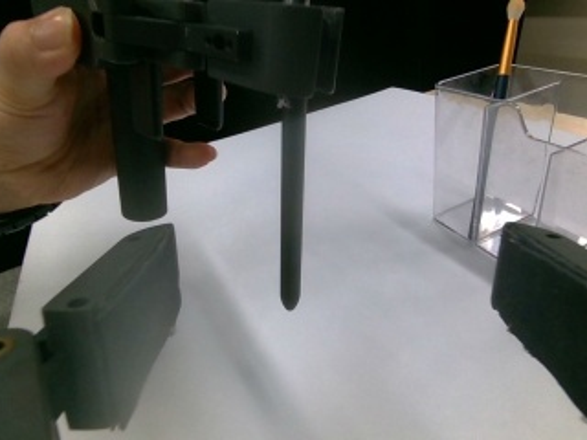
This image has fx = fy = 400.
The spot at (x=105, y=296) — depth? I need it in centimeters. 6.9 cm
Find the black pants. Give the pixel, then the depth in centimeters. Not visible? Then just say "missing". missing
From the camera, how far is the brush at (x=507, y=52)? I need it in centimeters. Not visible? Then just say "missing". 25.3 cm
